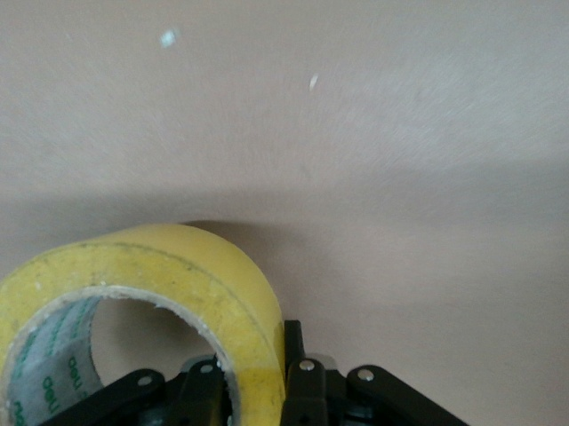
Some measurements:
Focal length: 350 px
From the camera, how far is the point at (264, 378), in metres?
0.110
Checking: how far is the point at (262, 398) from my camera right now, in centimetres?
11.1
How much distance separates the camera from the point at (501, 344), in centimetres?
17.4
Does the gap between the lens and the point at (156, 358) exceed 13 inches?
no
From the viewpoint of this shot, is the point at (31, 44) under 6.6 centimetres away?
no
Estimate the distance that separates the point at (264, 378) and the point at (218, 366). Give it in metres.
0.018
